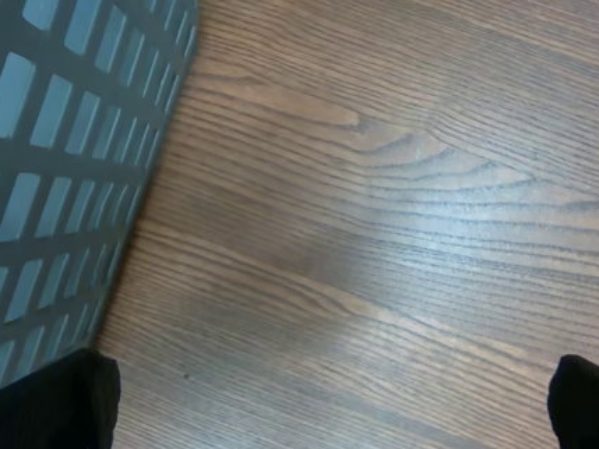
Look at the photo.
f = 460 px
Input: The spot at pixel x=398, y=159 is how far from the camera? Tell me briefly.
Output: 31.9 centimetres from the camera.
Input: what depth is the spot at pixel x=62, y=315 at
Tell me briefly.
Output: Somewhere near 25.1 centimetres.
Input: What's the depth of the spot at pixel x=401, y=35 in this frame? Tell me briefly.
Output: 31.8 centimetres or so.
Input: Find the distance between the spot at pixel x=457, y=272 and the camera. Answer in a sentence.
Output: The camera is 31.7 centimetres from the spot at pixel x=457, y=272.
